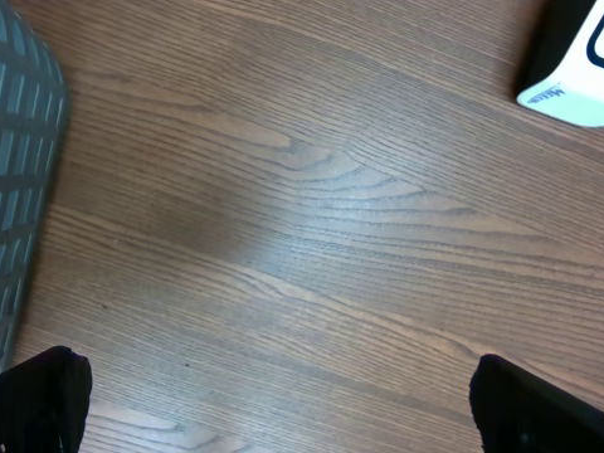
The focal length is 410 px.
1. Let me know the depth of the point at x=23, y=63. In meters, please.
0.221 meters
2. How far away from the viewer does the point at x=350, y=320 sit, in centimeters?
38.7 centimeters
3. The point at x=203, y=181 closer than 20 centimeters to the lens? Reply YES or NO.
NO
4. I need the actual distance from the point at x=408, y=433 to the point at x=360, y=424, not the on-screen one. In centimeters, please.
5.0 centimeters
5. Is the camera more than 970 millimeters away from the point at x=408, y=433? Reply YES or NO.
NO
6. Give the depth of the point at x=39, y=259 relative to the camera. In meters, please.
0.340 meters
